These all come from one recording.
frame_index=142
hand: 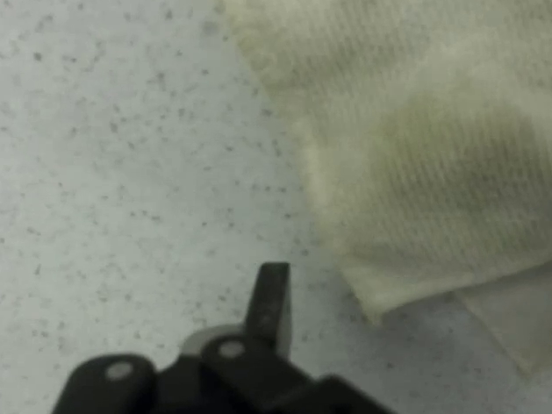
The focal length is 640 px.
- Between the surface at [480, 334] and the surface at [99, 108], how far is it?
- Roughly 0.128 m.
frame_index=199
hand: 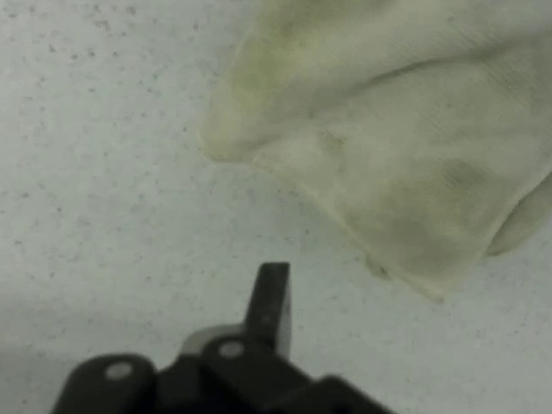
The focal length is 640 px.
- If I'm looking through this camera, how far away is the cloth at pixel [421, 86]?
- Roughly 0.247 m.
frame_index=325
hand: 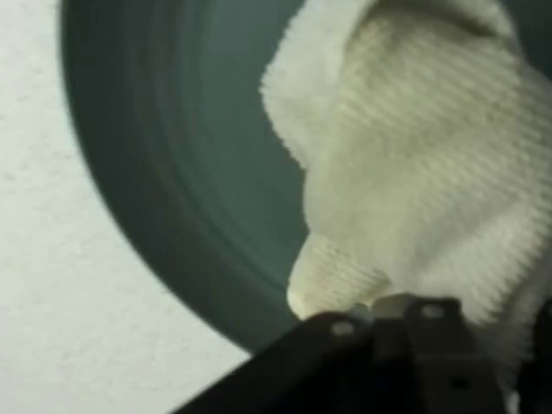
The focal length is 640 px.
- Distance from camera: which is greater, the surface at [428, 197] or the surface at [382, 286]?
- The surface at [382, 286].
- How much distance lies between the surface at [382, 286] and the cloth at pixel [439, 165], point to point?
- Roughly 0.040 m.
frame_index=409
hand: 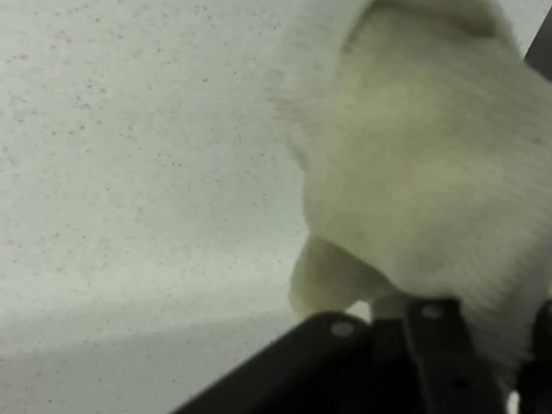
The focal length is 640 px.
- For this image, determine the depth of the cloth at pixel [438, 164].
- Roughly 0.131 m.
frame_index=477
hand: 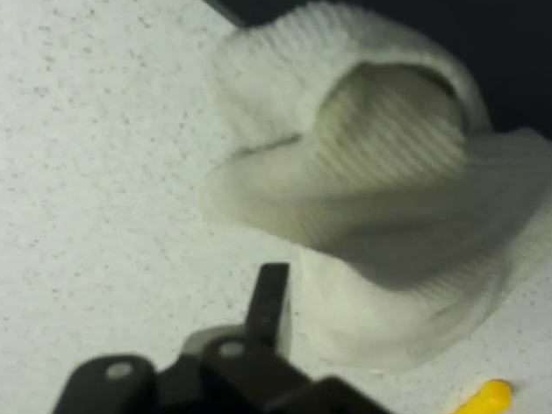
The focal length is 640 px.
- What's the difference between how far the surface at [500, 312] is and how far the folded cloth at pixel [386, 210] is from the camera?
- Roughly 0.125 m.
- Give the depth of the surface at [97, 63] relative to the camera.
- Roughly 0.207 m.
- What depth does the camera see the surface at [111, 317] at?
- Roughly 0.305 m.
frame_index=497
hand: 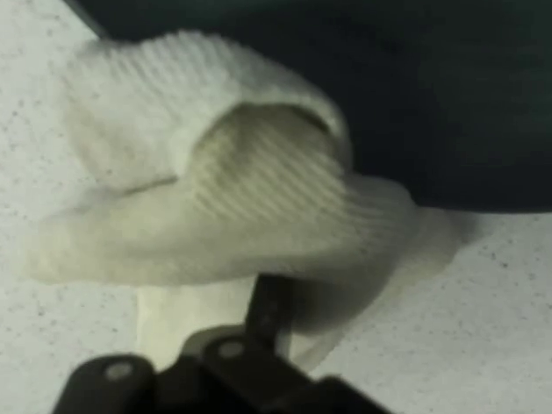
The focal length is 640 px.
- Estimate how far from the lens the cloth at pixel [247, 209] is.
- Roughly 0.135 m.
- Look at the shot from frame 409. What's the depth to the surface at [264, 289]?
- Roughly 0.502 m.
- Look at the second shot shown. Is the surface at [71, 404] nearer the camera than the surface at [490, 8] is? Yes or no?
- Yes.
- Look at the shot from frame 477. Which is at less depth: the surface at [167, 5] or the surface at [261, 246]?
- The surface at [167, 5].
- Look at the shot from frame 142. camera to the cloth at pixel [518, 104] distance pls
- Roughly 0.129 m.
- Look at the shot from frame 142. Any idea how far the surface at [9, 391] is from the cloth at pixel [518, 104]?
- Roughly 0.199 m.
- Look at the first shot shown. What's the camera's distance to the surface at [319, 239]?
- Roughly 0.182 m.
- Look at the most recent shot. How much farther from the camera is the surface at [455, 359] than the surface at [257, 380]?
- Roughly 0.172 m.
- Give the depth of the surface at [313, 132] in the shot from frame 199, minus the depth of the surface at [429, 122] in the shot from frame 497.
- 0.090 m.
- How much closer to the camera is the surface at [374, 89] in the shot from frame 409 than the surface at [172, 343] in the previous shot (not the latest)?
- 0.178 m.
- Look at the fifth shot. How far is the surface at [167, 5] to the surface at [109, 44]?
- Roughly 0.025 m.
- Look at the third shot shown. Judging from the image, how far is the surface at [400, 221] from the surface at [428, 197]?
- Roughly 0.009 m.
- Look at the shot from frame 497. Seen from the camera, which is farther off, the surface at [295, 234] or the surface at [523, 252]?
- The surface at [523, 252].
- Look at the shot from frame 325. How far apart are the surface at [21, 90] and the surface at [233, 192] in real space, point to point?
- Roughly 0.096 m.
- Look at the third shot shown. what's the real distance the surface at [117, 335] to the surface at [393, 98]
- Roughly 0.257 m.
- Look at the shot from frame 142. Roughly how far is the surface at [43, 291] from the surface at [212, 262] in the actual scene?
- Roughly 0.056 m.
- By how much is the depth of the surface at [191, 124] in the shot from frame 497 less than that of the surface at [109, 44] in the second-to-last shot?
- 0.073 m.
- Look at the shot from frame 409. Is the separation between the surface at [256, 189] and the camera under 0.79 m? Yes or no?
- Yes.
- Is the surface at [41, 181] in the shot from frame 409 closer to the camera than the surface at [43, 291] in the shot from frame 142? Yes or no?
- No.
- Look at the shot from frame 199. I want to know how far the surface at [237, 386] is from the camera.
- Roughly 0.106 m.
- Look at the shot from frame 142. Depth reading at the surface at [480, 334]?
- Roughly 0.193 m.
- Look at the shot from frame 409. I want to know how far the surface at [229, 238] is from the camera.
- Roughly 0.448 m.
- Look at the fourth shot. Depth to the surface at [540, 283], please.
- Roughly 0.129 m.
